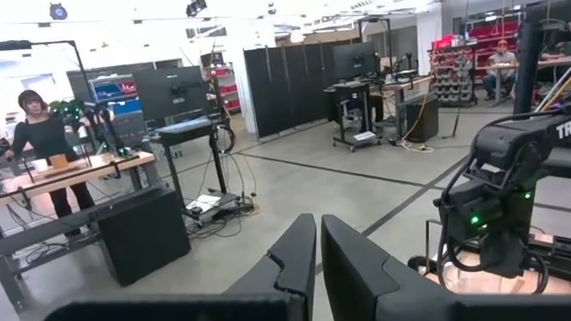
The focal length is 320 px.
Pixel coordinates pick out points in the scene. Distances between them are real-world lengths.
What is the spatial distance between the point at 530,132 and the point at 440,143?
4.598 metres

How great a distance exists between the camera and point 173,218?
2.749 meters

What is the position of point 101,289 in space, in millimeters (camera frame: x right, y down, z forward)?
(-1458, 1022, 2519)

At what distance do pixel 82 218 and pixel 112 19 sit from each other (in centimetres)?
367.9

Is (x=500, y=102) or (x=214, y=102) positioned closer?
(x=214, y=102)

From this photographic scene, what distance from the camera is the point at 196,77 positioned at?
3.377 metres

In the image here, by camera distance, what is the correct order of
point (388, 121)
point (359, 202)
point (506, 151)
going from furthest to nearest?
point (388, 121)
point (359, 202)
point (506, 151)

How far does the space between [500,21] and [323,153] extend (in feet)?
12.392

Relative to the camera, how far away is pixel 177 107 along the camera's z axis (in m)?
3.268

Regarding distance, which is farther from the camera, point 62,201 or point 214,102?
point 214,102

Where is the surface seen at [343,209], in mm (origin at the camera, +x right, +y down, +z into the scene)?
(564, 479, 3146)

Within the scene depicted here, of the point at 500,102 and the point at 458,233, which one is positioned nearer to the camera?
the point at 458,233

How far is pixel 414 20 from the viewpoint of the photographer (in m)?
5.966

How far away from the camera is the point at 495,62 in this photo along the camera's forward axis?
548.6 centimetres

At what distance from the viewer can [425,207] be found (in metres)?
2.937

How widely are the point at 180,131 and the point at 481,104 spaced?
5414 mm

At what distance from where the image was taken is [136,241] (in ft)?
8.371

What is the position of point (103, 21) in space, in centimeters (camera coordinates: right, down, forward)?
(-274.7, -209.5, 493.6)

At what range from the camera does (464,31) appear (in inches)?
222.08

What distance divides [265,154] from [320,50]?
87.43 inches

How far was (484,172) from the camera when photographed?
453mm

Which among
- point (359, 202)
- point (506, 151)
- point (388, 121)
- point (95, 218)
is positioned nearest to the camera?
point (506, 151)

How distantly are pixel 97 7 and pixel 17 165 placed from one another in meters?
3.155
